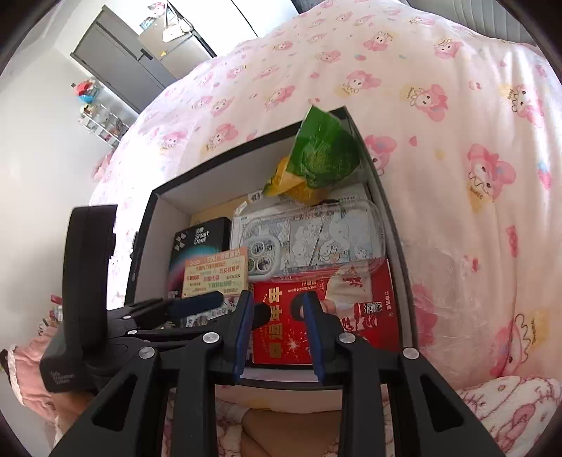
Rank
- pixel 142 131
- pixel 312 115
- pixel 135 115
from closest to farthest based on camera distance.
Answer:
pixel 312 115 < pixel 142 131 < pixel 135 115

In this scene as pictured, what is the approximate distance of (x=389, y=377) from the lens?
0.201 ft

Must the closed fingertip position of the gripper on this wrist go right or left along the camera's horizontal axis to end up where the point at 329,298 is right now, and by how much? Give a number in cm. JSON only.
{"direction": "right", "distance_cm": 4.5}

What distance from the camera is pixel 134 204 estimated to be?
1.675 ft

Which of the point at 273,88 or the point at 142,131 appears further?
the point at 142,131

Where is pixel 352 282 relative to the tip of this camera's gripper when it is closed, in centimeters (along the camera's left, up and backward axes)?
(-6.6, -0.1, -5.5)

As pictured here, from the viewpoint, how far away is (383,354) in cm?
6.9

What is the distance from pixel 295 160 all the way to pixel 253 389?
260 millimetres

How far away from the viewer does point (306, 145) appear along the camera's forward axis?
6.98 inches

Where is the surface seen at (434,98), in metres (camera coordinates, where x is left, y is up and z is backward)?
(-0.241, 0.218, -0.214)

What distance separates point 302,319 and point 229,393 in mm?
159

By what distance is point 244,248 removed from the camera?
0.229 m

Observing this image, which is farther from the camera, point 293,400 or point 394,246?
point 293,400

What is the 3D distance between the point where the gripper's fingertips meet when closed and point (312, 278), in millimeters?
80

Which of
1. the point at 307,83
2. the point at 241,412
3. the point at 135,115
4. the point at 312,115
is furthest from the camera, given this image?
the point at 135,115

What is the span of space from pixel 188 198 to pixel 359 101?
32.5cm

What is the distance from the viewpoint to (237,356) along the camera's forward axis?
7.1cm

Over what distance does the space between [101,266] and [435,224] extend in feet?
0.885

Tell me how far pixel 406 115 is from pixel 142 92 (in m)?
3.005

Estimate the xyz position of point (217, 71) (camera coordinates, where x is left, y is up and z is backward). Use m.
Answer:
(0.241, 0.666, -0.638)

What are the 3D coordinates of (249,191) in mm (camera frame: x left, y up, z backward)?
(41, 70, -304)

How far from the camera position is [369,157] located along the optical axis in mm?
149

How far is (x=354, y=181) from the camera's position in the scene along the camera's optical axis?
9.21 inches

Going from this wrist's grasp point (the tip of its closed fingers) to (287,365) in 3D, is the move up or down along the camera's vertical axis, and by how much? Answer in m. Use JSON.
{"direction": "down", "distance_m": 0.079}

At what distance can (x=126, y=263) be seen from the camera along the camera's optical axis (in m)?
0.427

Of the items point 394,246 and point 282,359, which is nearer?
point 394,246

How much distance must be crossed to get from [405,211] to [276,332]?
0.183 metres
